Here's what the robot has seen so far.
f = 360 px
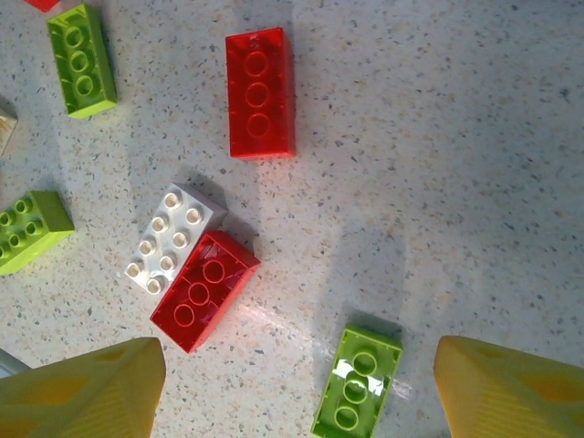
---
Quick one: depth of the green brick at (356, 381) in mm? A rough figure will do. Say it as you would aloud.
One hundred eighty-six millimetres

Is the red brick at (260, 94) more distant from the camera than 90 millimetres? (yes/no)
Yes

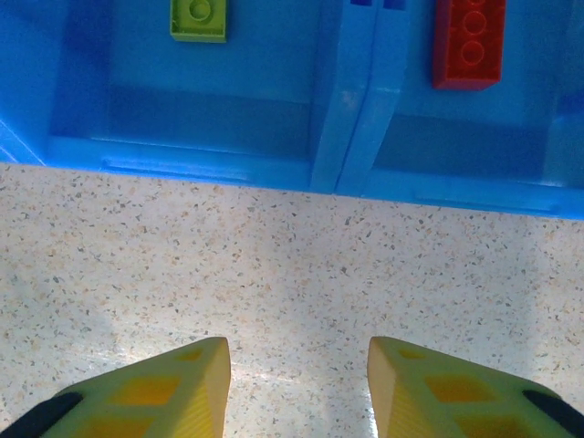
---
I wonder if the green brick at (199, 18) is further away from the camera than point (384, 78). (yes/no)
Yes

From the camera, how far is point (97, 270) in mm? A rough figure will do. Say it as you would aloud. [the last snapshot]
Two hundred thirty-two millimetres

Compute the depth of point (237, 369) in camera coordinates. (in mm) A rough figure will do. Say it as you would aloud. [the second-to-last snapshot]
Two hundred seventeen millimetres

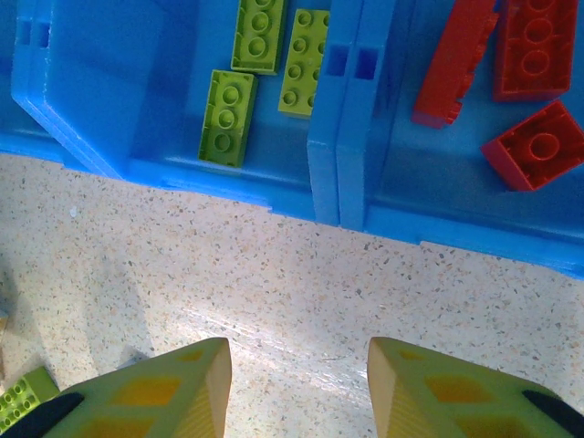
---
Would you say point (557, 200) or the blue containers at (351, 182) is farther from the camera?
Point (557, 200)

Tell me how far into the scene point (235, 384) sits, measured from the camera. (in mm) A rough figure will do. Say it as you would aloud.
Two hundred seventy-seven millimetres

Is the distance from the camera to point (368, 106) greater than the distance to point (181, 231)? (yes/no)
No

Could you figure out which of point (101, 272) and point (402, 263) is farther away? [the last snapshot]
Point (101, 272)

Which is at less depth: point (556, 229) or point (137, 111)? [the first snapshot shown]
Point (556, 229)

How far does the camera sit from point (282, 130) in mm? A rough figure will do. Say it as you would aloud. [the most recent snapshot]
Two hundred forty-eight millimetres

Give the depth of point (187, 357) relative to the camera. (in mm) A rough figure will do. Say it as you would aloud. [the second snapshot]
Seventy-eight millimetres

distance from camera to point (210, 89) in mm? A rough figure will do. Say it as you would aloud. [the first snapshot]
Two hundred fifteen millimetres

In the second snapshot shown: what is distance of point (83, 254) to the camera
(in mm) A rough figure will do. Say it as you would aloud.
Two hundred thirty-one millimetres

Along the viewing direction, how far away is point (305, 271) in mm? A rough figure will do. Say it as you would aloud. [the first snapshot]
Two hundred five millimetres

